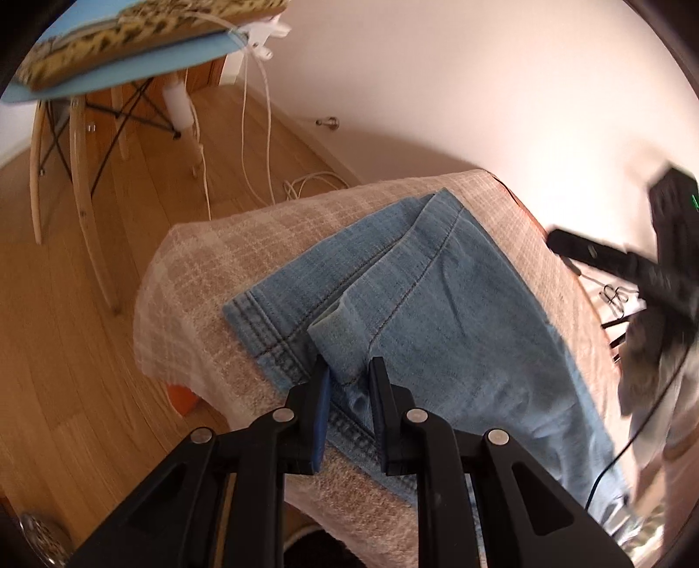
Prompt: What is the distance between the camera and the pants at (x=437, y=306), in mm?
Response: Roughly 168 millimeters.

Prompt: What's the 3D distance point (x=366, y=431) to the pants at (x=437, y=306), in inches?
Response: roughly 3.6 inches

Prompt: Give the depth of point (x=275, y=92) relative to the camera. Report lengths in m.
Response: Maybe 0.836 meters.

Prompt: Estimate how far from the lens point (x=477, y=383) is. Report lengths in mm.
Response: 150 millimeters from the camera.

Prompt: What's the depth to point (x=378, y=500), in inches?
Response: 4.0 inches from the camera.

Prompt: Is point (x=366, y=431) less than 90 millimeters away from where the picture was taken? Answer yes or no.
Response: No.

